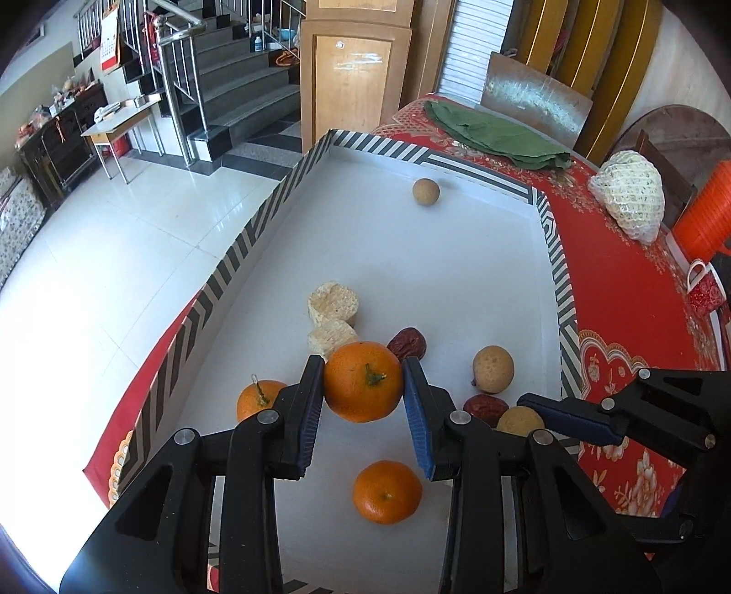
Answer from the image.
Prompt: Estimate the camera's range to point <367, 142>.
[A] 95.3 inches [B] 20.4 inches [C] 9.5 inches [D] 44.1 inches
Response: [C] 9.5 inches

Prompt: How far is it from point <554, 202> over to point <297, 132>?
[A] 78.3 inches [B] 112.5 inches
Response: [A] 78.3 inches

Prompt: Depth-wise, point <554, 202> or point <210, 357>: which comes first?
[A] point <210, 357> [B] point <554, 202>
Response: [A] point <210, 357>

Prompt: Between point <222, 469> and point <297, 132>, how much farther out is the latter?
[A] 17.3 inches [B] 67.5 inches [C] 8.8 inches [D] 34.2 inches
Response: [B] 67.5 inches

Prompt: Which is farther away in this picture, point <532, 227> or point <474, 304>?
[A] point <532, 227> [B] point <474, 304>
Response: [A] point <532, 227>

